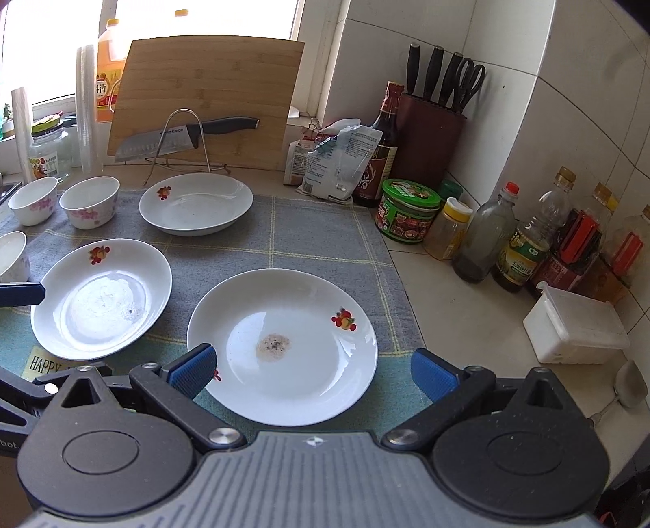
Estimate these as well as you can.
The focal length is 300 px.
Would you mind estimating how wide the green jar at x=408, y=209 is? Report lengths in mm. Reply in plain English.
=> The span of the green jar at x=408, y=209 from edge to edge is 98 mm.
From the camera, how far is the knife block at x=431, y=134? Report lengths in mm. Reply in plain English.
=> Seen from the camera, the knife block at x=431, y=134 lies at a depth of 484 mm.
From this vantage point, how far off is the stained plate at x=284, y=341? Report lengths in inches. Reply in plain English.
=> Seen from the camera, the stained plate at x=284, y=341 lies at a depth of 12.2 in.
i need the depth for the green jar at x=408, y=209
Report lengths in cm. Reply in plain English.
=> The green jar at x=408, y=209 lies at roughly 46.2 cm from the camera.
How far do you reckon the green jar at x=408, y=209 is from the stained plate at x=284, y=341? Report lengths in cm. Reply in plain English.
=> The Euclidean distance from the green jar at x=408, y=209 to the stained plate at x=284, y=341 measures 29.6 cm.
